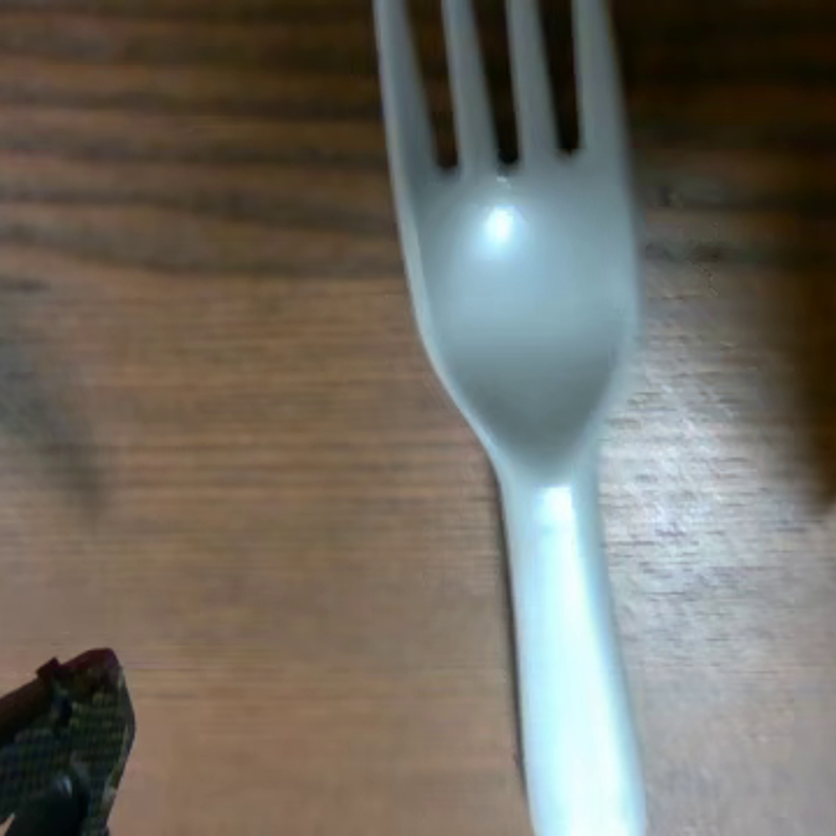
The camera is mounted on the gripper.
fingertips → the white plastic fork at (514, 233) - 2.2 inches.
